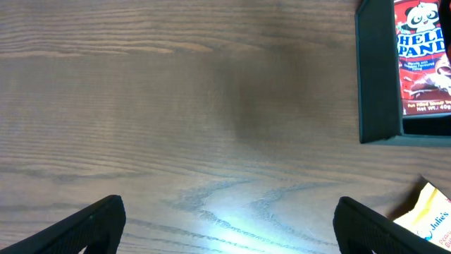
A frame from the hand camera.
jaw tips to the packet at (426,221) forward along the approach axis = 11cm
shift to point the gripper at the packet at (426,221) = right by 22cm / down by 13cm
